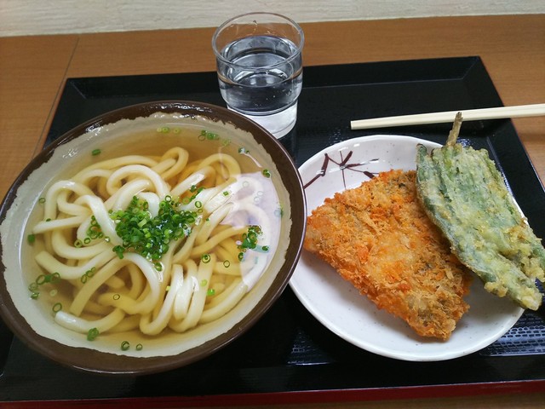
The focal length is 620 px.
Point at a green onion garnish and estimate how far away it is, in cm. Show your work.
Position in the image: (151, 227)
Edges: (118, 235), (196, 218)
Apparent span = √((196 - 118)² + (235 - 218)²) = 80 px
Physical span ≈ 4.6 cm
Distance = focal length × physical span / apparent span = 620 × 4.6 / 80 = 35.6 cm
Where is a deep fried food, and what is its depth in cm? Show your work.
Position in the image: (481, 220)
Edges: (423, 146), (537, 307)
Apparent span = √((537 - 423)² + (307 - 146)²) = 197 px
Physical span ≈ 11.9 cm
Distance = focal length × physical span / apparent span = 620 × 11.9 / 197 = 37.5 cm
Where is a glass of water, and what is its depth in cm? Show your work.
Position in the image: (261, 68)
Edges: (248, 14), (277, 137)
Apparent span = √((277 - 248)² + (137 - 14)²) = 126 px
Physical span ≈ 9.4 cm
Distance = focal length × physical span / apparent span = 620 × 9.4 / 126 = 46.3 cm
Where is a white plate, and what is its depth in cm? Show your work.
Position in the image: (358, 306)
Edges: (318, 152), (436, 359)
Apparent span = √((436 - 318)² + (359 - 152)²) = 238 px
Physical span ≈ 14.4 cm
Distance = focal length × physical span / apparent span = 620 × 14.4 / 238 = 37.5 cm
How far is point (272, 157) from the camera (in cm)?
36.6
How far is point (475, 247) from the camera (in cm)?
35.9
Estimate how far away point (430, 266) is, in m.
0.371
